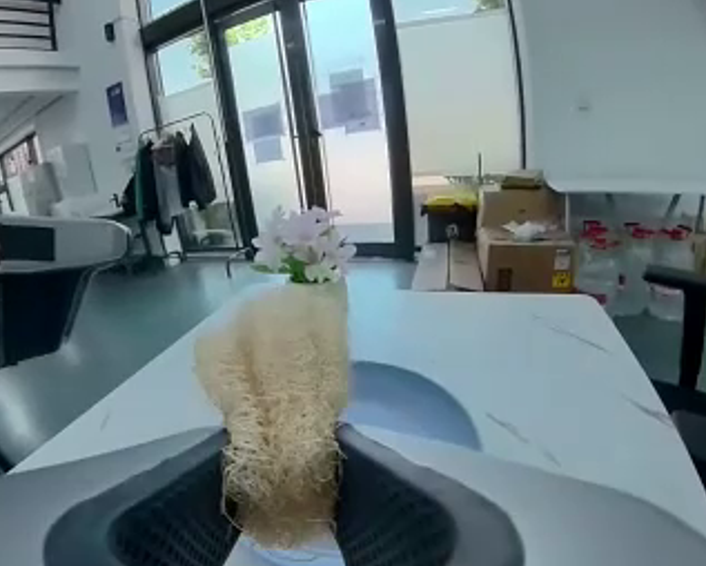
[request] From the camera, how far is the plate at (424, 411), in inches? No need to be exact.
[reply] Roughly 14 in
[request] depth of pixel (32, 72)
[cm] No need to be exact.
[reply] Roughly 226 cm
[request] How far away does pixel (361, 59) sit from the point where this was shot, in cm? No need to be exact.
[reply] Roughly 239 cm
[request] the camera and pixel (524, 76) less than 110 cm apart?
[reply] No
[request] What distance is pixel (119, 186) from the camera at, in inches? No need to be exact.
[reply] Roughly 125 in
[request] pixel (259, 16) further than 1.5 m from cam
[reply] Yes
